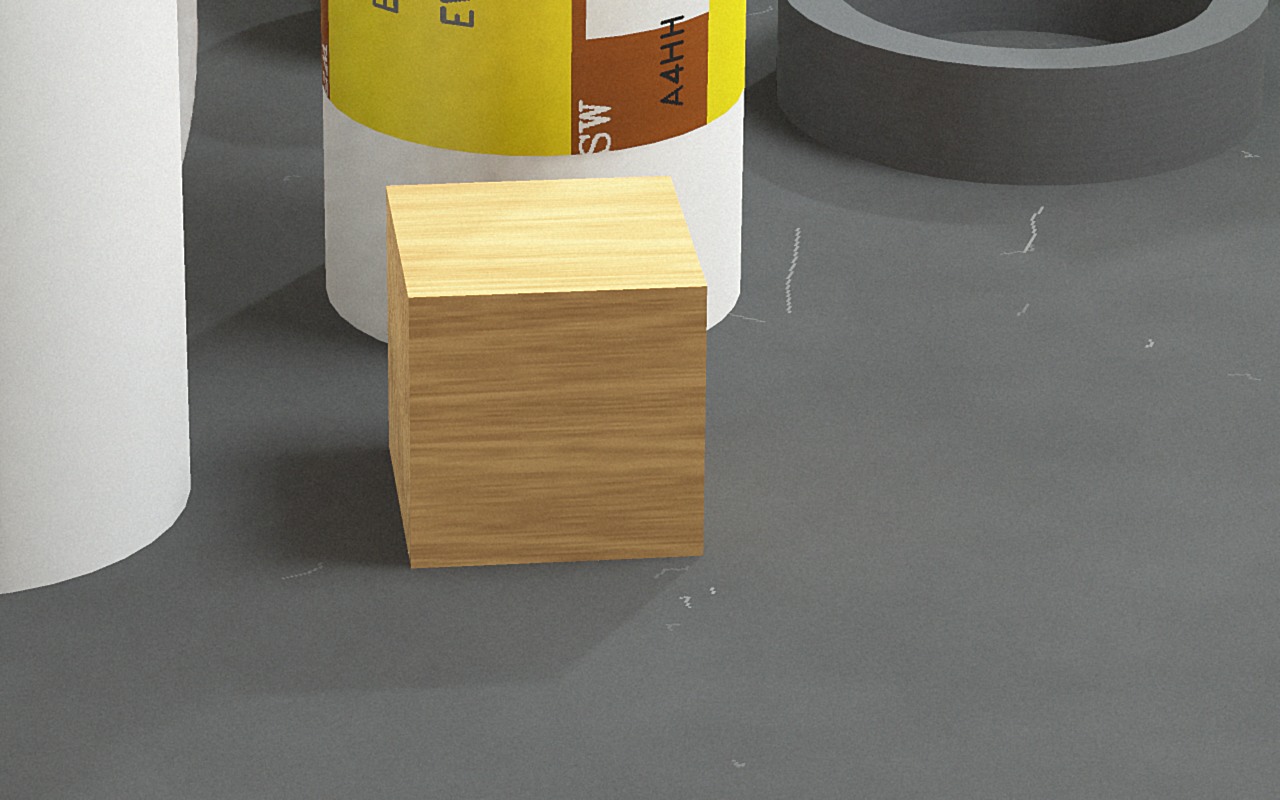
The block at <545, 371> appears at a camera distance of 837 mm.
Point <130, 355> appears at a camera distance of 839 mm.
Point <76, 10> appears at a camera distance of 807 mm.
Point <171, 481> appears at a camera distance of 859 mm.
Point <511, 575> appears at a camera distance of 846 mm.
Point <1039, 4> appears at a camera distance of 1080 mm.
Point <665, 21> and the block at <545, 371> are 94 mm apart.
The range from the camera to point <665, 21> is 905 mm.
